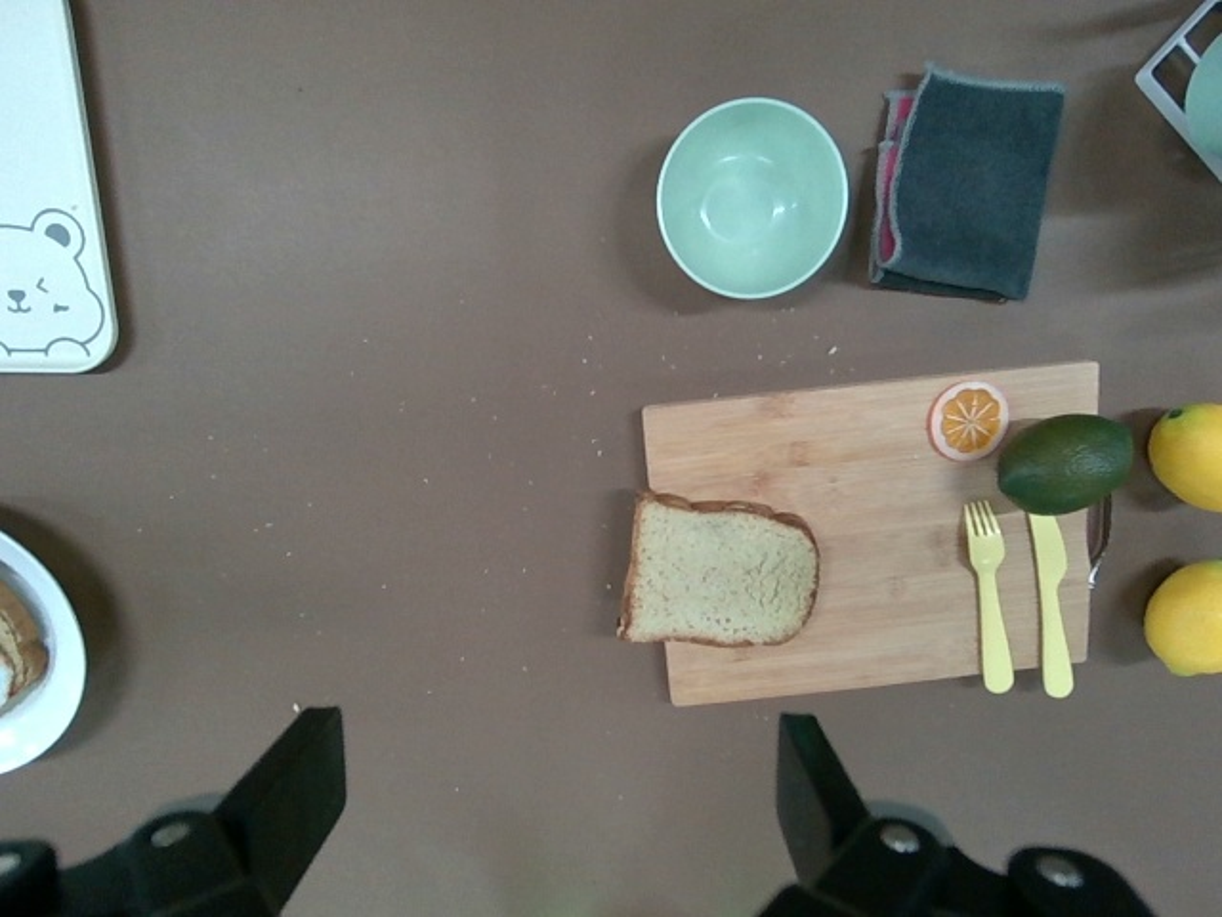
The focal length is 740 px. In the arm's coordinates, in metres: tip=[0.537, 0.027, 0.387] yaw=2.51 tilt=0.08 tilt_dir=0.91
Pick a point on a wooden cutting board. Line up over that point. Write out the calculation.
Wooden cutting board: pixel (846, 459)
Spot straight below the gripper: (596, 439)
Offset right in the image ≈ 0.183 m
Offset up in the image ≈ -0.015 m
Image right, in the arm's axes = (cos(yaw), sin(yaw)) = (cos(2.51), sin(2.51)) = (-0.807, 0.590)
Image up, in the arm's axes = (-sin(yaw), cos(yaw)) = (-0.590, -0.807)
Move = offset right * image right + offset up * image up = 0.183 * (-0.807, 0.590) + (-0.015) * (-0.590, -0.807) = (-0.139, 0.120) m
Goal = tip + move = (0.537, 0.027) + (-0.139, 0.120) = (0.398, 0.147) m
Length of the move = sqrt((-0.139)^2 + 0.120^2) = 0.184 m
Lined up before moving (within 0.02 m)? 0.184 >= 0.02, so no
